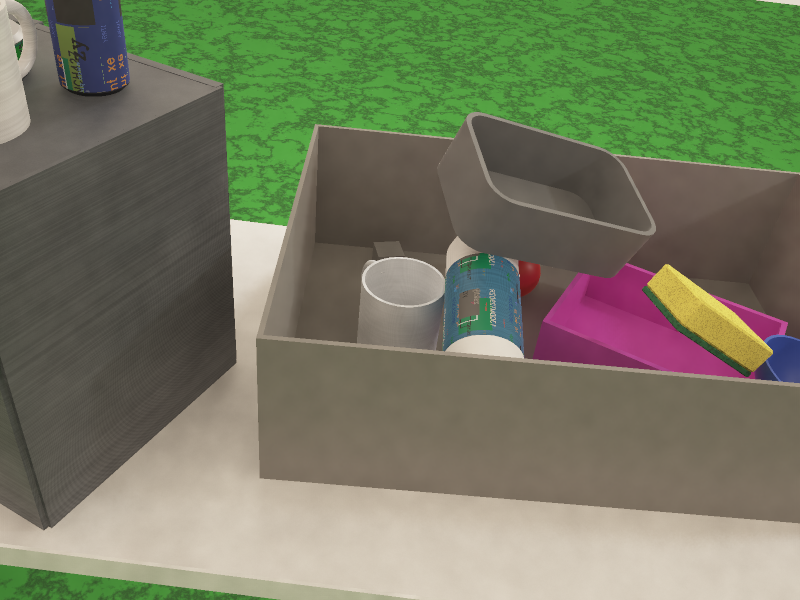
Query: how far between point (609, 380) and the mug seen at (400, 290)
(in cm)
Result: My estimate is 29.9 cm.
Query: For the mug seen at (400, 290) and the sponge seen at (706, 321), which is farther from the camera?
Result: The mug is more distant.
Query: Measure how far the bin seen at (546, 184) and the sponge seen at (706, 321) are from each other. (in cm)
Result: My estimate is 27.5 cm.
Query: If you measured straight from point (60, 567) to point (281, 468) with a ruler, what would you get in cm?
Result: That's roughly 19.8 cm.
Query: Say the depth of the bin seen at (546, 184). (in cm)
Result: Maybe 87.8 cm.
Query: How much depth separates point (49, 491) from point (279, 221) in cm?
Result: Close to 163.9 cm.
